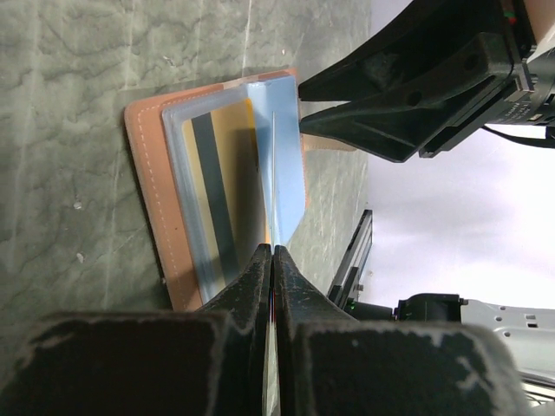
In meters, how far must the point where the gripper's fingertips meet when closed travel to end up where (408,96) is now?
0.118

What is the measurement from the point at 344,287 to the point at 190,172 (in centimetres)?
39.6

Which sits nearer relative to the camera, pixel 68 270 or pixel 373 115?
pixel 68 270

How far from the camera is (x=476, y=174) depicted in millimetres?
592

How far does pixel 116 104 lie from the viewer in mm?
106

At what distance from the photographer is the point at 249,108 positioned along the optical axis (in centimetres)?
16.3

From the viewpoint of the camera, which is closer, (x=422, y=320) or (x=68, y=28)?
(x=68, y=28)

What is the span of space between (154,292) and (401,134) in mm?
180

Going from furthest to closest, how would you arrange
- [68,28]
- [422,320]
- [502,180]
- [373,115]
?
[502,180] > [422,320] > [373,115] > [68,28]

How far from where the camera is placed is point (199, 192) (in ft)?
0.433

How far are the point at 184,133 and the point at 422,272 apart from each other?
700mm

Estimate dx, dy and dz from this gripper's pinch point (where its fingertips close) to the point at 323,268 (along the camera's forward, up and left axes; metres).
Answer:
(0.219, -0.044, -0.050)

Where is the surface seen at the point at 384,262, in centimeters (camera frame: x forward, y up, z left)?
(73.7, -11.3, -23.4)

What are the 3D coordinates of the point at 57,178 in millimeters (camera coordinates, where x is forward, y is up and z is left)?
(91, 9, 59)

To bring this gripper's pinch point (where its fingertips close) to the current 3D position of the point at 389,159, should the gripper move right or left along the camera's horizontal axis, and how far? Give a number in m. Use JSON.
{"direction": "right", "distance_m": 0.080}

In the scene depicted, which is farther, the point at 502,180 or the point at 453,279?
the point at 453,279

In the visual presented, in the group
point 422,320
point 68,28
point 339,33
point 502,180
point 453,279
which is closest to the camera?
point 68,28

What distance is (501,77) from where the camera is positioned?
0.158 metres

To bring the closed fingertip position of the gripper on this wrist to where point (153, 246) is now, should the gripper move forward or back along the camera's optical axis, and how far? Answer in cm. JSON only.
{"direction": "back", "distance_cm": 2.3}

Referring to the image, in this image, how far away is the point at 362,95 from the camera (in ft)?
0.817

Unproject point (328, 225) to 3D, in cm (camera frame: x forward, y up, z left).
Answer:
(37.4, -1.7, -5.6)

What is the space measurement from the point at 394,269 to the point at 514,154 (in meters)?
0.316

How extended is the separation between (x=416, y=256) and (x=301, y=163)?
1.802 ft

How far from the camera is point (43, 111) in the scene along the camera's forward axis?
0.282 ft

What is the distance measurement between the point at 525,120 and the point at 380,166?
43.7 cm

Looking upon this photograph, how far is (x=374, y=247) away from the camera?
732 mm

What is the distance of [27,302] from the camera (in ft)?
0.282
